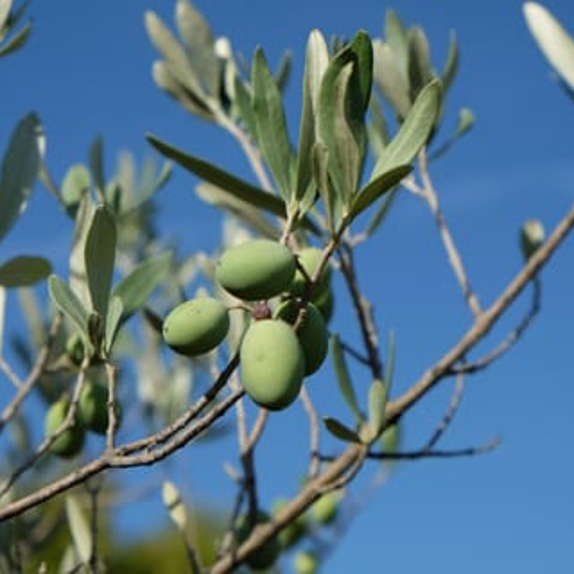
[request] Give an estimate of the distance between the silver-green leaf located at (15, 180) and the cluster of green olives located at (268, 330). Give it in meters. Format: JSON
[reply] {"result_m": 0.179}
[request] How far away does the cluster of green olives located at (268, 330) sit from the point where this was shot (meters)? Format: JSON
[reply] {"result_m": 0.402}
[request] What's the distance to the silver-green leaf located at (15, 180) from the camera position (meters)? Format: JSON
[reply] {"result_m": 0.559}
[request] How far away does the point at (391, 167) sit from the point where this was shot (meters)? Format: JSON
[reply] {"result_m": 0.406}
